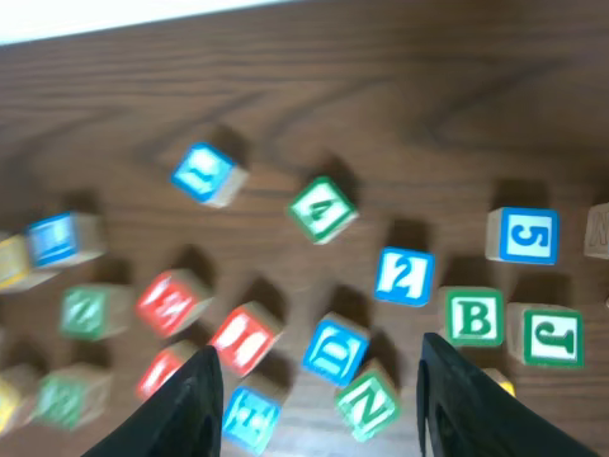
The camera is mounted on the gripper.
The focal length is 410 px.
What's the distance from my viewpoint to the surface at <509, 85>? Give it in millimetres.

About 262 millimetres.

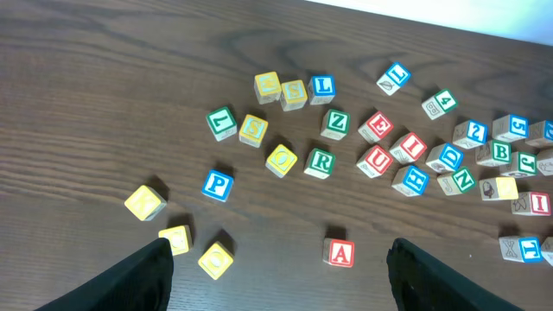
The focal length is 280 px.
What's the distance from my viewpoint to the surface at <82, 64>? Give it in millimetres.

About 384 millimetres.

